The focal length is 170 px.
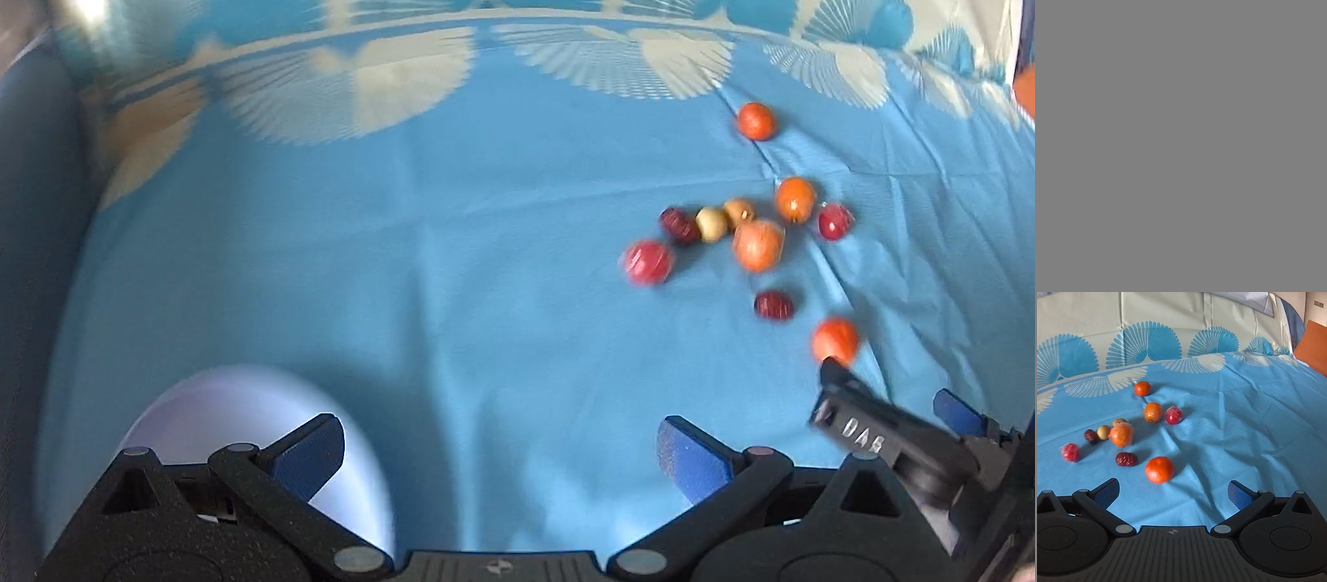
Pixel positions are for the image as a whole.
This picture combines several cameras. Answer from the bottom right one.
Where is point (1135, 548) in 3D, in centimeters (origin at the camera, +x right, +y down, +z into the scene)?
(-1.5, 3.7, 4.5)

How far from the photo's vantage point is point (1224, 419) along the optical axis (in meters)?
0.307

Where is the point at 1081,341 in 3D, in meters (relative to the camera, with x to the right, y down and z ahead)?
(-0.298, -0.291, 0.375)

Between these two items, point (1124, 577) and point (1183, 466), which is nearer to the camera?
point (1124, 577)

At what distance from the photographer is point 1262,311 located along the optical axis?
59.2cm

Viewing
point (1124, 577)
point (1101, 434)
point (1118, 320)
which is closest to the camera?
point (1124, 577)

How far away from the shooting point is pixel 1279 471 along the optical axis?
0.224 m

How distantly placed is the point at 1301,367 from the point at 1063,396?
107.8cm

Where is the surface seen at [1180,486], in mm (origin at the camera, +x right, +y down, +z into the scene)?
(-2, 62, 205)

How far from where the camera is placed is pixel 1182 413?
31.6 cm

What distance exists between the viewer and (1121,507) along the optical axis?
7.08 inches

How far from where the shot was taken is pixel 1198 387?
395mm

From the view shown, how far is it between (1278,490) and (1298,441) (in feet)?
0.452

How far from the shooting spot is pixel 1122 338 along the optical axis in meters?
0.435

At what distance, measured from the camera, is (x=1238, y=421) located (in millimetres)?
308

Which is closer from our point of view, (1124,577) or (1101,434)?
(1124,577)

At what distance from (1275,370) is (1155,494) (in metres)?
0.636

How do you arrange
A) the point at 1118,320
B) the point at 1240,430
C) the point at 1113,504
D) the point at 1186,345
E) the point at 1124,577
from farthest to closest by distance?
the point at 1186,345 > the point at 1118,320 > the point at 1240,430 > the point at 1113,504 > the point at 1124,577

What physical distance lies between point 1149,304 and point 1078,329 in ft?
0.787

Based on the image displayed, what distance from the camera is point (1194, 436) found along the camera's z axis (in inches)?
10.80

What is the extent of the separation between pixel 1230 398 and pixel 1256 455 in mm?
173

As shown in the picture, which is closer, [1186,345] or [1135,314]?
[1135,314]

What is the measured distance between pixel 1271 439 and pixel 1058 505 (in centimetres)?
31.3
